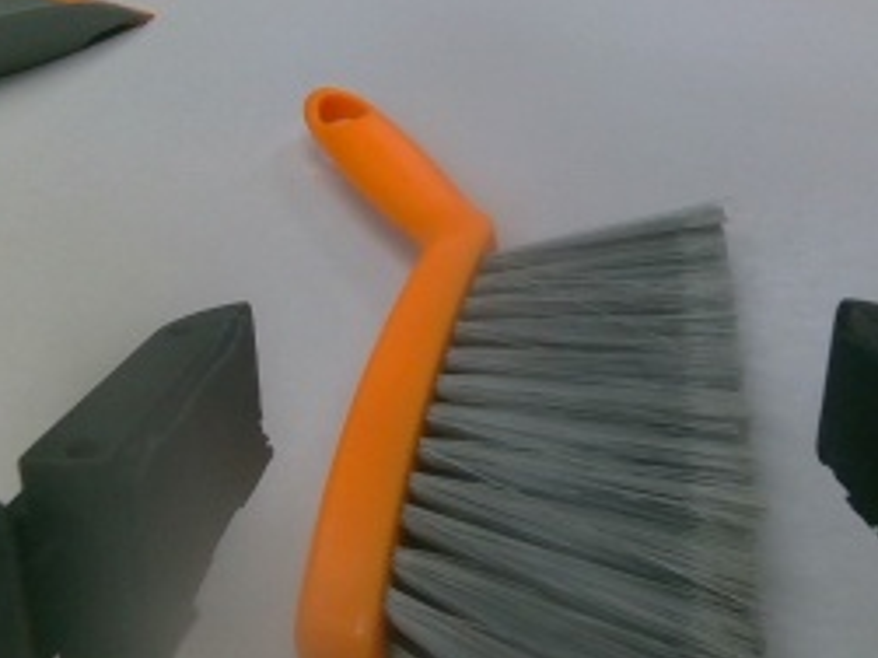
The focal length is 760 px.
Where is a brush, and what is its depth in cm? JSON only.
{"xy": [529, 582], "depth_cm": 13.0}
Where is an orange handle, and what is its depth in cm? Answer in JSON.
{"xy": [414, 194], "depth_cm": 21.8}
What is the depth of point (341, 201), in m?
0.239
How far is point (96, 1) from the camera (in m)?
0.378
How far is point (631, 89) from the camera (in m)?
0.275
